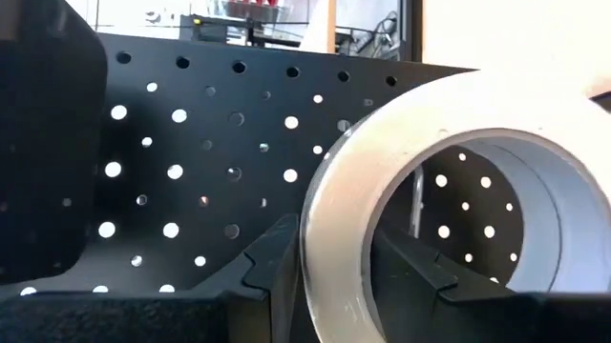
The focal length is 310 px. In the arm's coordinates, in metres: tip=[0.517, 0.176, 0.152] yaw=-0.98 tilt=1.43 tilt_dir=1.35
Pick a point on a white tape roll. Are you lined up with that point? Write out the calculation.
White tape roll: pixel (448, 191)
Where the gripper would land if lowered vertically: (336, 228)
Offset right in the image ~ -0.015 m, after correcting for the viewing angle (in raw pixels, the point is right of the landing spot)
Offset up in the image ~ 0.024 m
Image right, in the arm's axes = (cos(yaw), sin(yaw)) = (cos(-0.98), sin(-0.98)) = (0.557, -0.830)
Image up, in the arm's axes = (-sin(yaw), cos(yaw)) = (0.830, 0.557)
Move = offset right * image right + offset up * image up = -0.015 * (0.557, -0.830) + 0.024 * (0.830, 0.557) = (0.012, 0.026) m
New position = tip + move = (0.517, 0.176) + (0.012, 0.026) = (0.529, 0.202) m
Distance to move = sqrt(0.012**2 + 0.026**2) = 0.029 m
Lined up (within 0.02 m)? 0.029 >= 0.02, so no
